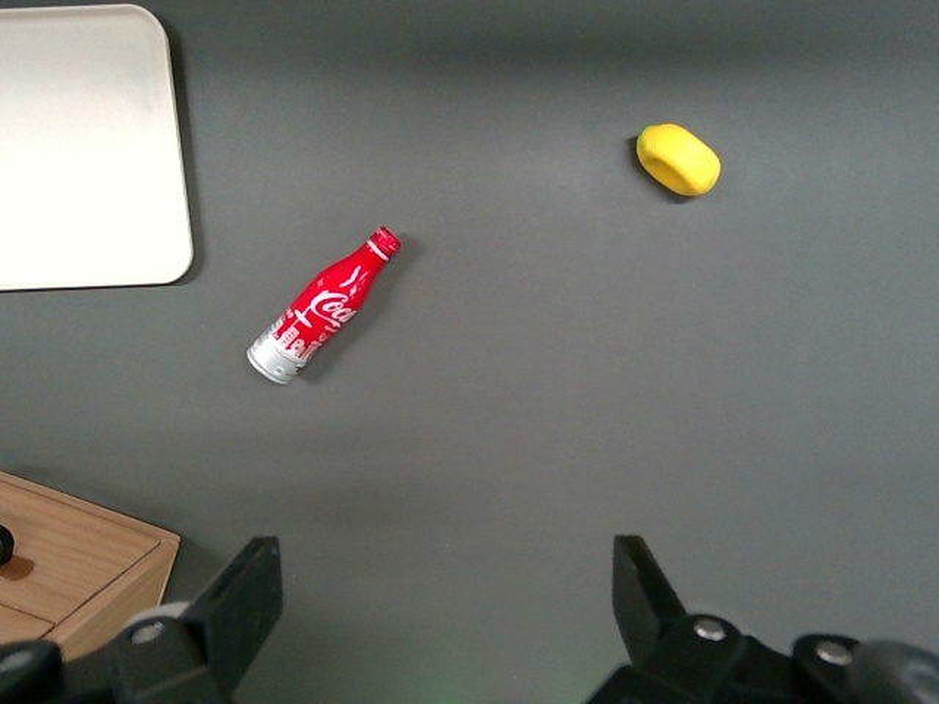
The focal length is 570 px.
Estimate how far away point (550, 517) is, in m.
0.627
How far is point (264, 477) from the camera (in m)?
0.625
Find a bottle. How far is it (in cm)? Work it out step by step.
Location: (323, 305)
Endpoints: (260, 372), (394, 234)
Span in pixels = √((394 − 260)² + (372 − 234)²) = 192 px
Physical span ≈ 19.3 cm
Distance = focal length × physical span / span in pixels = 570 × 19.3 / 192 = 57.3 cm
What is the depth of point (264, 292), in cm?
59.8
